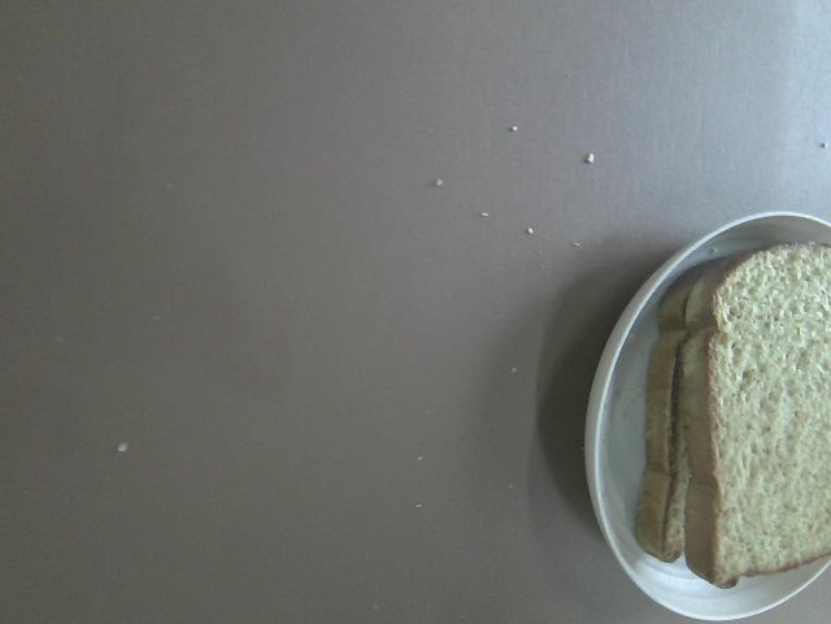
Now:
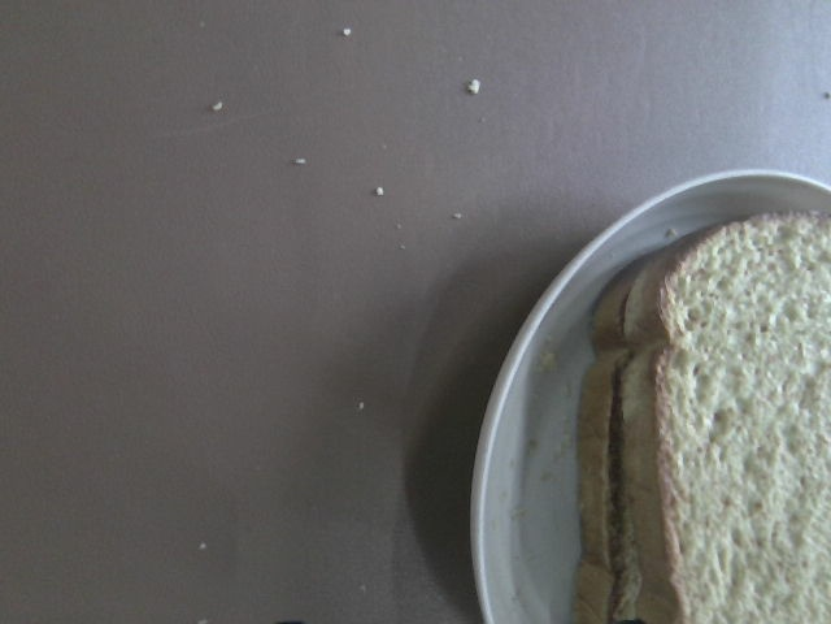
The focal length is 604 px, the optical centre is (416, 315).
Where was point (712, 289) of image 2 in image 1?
[744, 294]
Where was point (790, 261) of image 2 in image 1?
[794, 275]
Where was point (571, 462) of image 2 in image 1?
[644, 404]
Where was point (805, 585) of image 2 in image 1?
[795, 477]
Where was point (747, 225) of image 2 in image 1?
[768, 253]
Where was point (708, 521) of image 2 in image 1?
[737, 438]
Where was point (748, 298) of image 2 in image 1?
[767, 299]
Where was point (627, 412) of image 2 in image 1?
[687, 372]
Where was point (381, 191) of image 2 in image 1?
[531, 231]
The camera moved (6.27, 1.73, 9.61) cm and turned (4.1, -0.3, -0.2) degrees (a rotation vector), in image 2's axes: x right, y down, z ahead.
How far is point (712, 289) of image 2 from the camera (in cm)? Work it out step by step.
Same point in image 1: (744, 294)
Lens distortion: small
Corrected for the turn = (744, 294) rotated by (-4.1, 0.3, 0.2) degrees = (748, 338)
Parallax in y = 338 - 289 = 49 px
Pixels from centre = 338 - 315 = 23 px
Depth = (focal length * move down - pixels from centre * move ahead) / parallax = (604 * 1.73 - 23 * 9.61) / 49 = (1044.92 - 221.03) / 49 = 823.89 / 49 = 16.8 cm
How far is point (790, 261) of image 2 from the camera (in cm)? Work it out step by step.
Same point in image 1: (794, 275)
Lens distortion: small
Corrected for the turn = (794, 275) rotated by (-4.1, 0.3, 0.2) degrees = (798, 320)
Parallax in y = 320 - 261 = 59 px
Pixels from centre = 320 - 315 = 5 px
Depth = (focal length * move down - pixels from centre * move ahead) / parallax = (604 * 1.73 - 5 * 9.61) / 59 = (1044.92 - 48.05) / 59 = 996.87 / 59 = 16.9 cm
